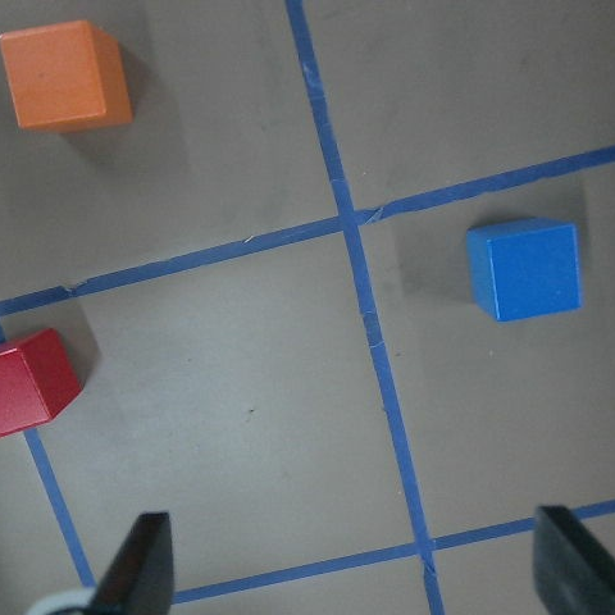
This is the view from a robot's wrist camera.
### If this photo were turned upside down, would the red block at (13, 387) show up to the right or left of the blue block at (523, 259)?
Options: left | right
right

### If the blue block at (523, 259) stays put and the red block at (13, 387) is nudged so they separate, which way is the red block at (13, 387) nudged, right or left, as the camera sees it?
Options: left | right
left

